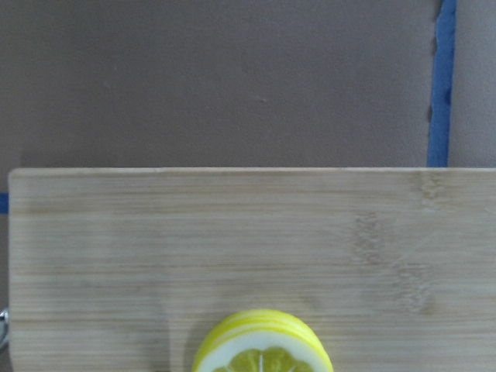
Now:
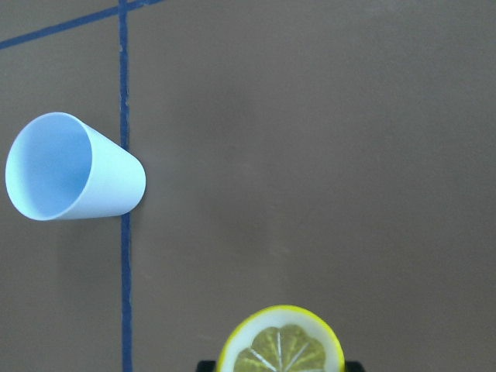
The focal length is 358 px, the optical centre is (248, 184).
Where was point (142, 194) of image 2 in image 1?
out of view
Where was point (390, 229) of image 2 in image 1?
out of view
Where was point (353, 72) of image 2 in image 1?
out of view
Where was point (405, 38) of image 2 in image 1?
out of view
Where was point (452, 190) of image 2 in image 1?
out of view
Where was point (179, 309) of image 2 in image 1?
out of view
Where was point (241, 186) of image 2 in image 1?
out of view
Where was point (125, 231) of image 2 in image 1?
out of view
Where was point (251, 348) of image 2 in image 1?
moved
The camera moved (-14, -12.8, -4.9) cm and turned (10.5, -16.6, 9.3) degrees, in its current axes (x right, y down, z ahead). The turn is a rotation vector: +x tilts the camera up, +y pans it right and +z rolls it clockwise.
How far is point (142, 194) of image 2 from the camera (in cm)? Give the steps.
In image 1: out of view, so can't triangulate
Estimated depth: about 31.6 cm
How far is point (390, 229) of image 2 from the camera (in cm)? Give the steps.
In image 1: out of view, so can't triangulate
Estimated depth: about 26.1 cm
